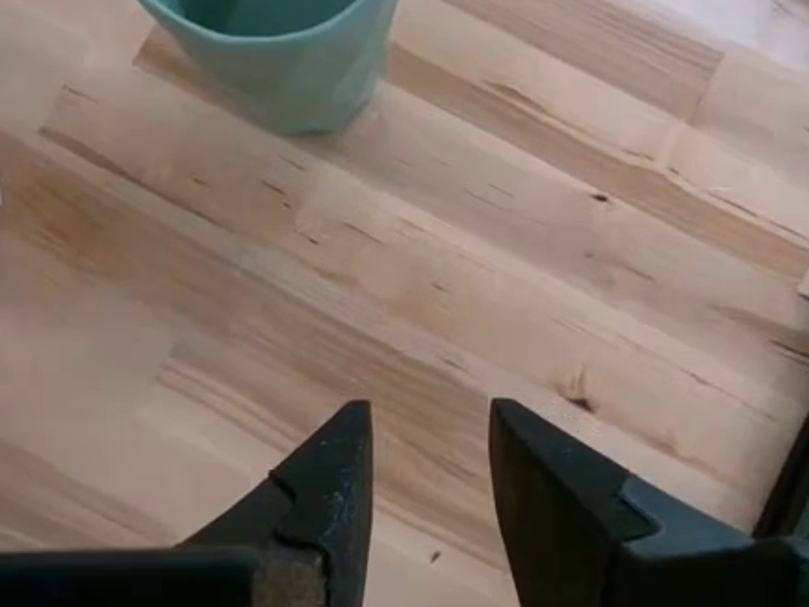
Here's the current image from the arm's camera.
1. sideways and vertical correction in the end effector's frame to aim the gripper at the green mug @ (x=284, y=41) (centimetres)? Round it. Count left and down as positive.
4, -7
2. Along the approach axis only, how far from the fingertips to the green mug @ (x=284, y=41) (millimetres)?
86
